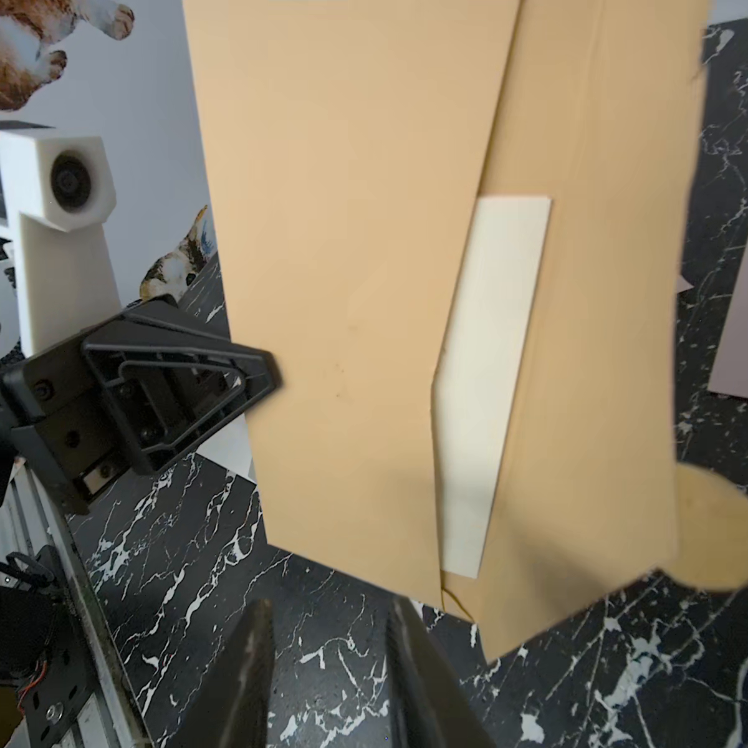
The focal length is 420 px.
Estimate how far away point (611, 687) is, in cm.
19.6
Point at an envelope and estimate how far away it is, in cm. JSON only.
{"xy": [378, 113], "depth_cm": 10.9}
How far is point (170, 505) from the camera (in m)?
0.425
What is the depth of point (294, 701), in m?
0.269
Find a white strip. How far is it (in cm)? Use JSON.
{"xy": [499, 268], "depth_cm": 11.0}
